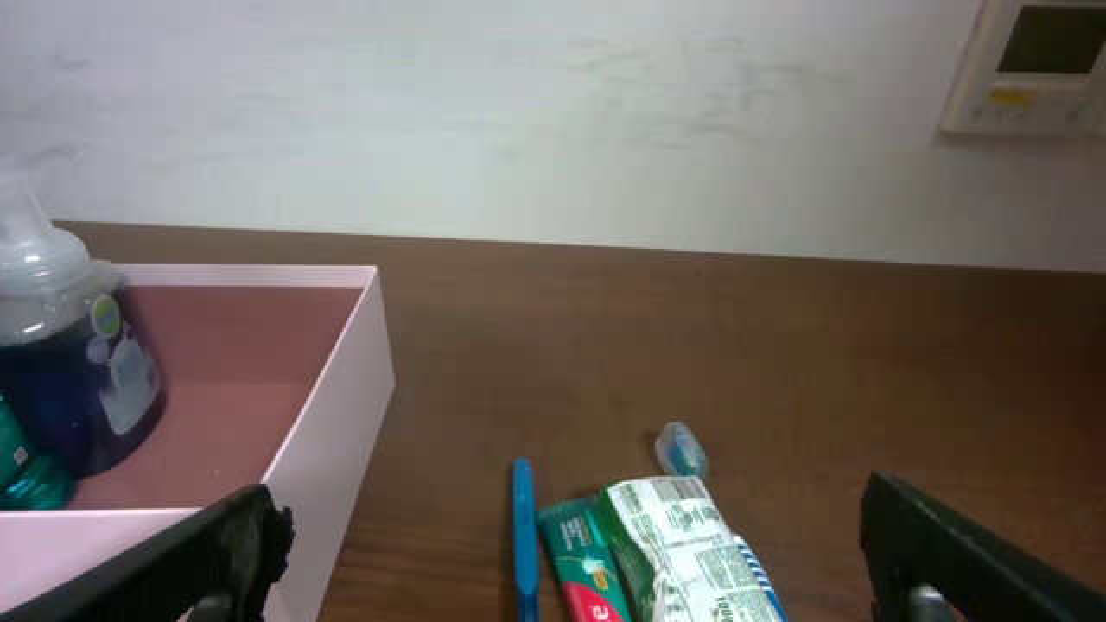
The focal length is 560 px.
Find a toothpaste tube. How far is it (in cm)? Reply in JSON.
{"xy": [574, 541], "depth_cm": 27.2}
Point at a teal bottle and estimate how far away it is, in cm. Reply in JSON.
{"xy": [37, 482], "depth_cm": 27.8}
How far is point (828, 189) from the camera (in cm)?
57.0
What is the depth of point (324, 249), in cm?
60.1
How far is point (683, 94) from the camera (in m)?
0.536
